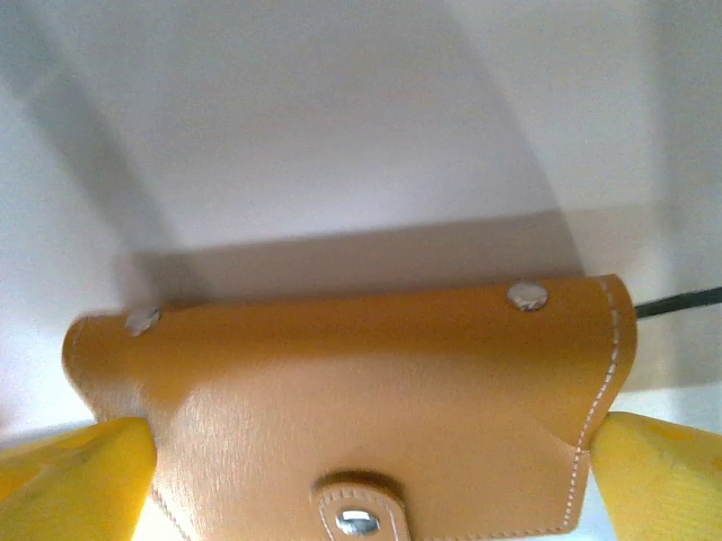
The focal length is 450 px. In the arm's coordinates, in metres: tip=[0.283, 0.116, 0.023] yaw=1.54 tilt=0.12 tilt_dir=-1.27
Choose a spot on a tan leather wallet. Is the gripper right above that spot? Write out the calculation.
Tan leather wallet: pixel (426, 416)
Where the gripper would land: (370, 439)
Error right in the picture ≈ 0.011 m
Error up in the picture ≈ 0.010 m
Picture right, in the arm's axes = (cos(yaw), sin(yaw)) = (cos(1.54), sin(1.54)) = (0.031, 1.000)
Picture up, in the arm's axes = (-sin(yaw), cos(yaw)) = (-1.000, 0.031)
Move = error right × picture right + error up × picture up = 0.011 × (0.031, 1.000) + 0.010 × (-1.000, 0.031) = (-0.010, 0.011) m
Target = tip + move = (0.283, 0.116) + (-0.010, 0.011) = (0.273, 0.127) m
Length of the move = √((-0.010)² + 0.011²) = 0.015 m
Lined up (within 0.02 m)? 0.015 < 0.02, so yes
